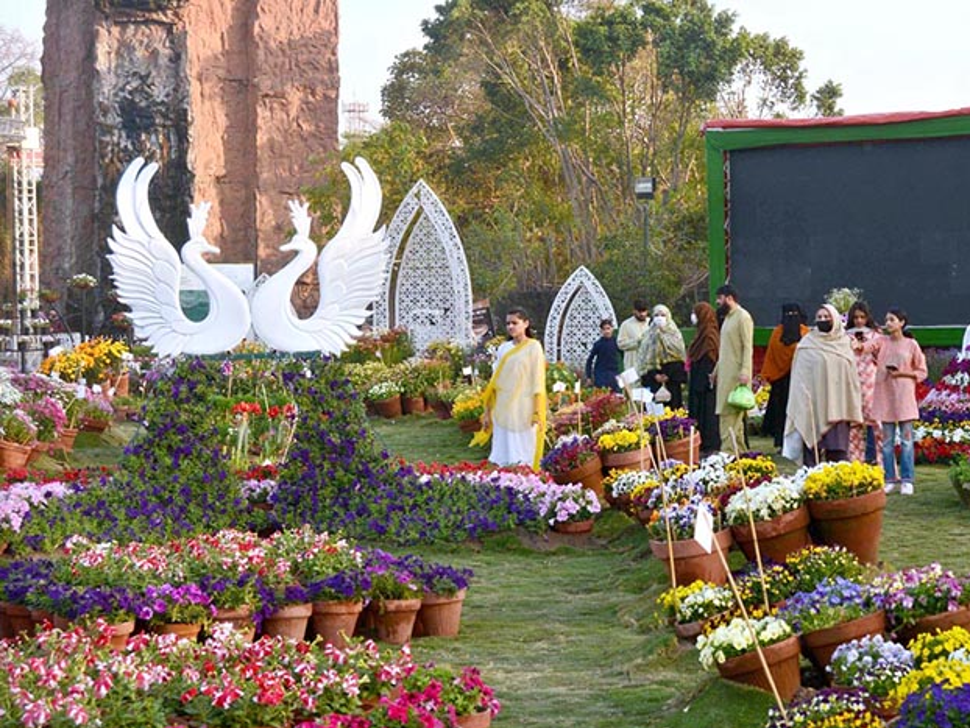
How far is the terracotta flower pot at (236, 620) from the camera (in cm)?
830.5
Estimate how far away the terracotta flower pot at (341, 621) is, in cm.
871.9
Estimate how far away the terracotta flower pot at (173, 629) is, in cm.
810.2
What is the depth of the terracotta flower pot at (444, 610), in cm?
910.2
